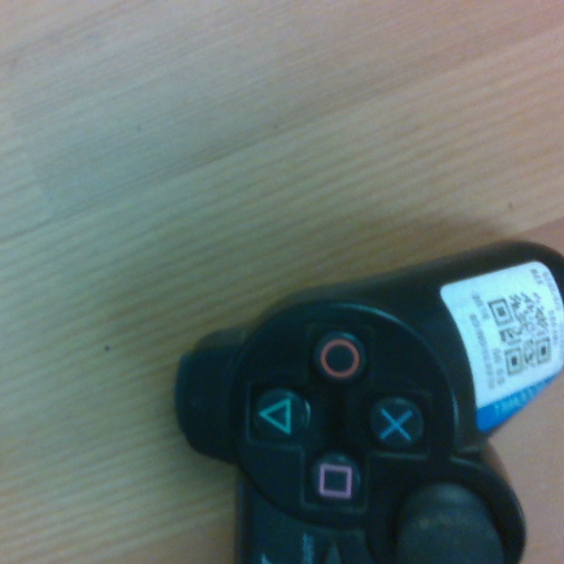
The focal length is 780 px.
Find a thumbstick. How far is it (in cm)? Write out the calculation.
Position in the image: (451, 542)
Edges: (398, 562), (493, 525)
Size in pixels = sqrt((493 - 398)^2 + (562 - 525)^2) = 102 px
True size: about 1.9 cm
Depth = focal length * true size / size in pixels = 780 * 1.9 / 102 = 14.5 cm
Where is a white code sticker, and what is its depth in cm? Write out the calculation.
Position in the image: (508, 330)
Edges: (494, 270), (530, 398)
Size in pixels = sqrt((530 - 494)^2 + (398 - 270)^2) = 133 px
True size: about 2.8 cm
Depth = focal length * true size / size in pixels = 780 * 2.8 / 133 = 16.4 cm
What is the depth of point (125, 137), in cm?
21.5
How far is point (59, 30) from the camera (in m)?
0.212
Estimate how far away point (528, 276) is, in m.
0.170
